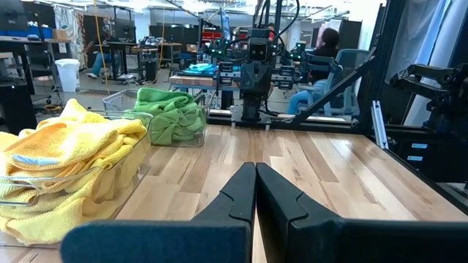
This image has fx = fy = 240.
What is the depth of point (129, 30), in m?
4.873
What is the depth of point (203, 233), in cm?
3.5
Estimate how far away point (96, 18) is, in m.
4.675
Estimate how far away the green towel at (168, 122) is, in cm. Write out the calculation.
True size ~ 13.2 cm
Edges: (166, 143), (173, 92)
Apparent size = sqrt((173 - 166)**2 + (143 - 92)**2) = 51 px
Distance from the camera = focal length * true size / apparent size = 240 * 13.2 / 51 = 62.1 cm
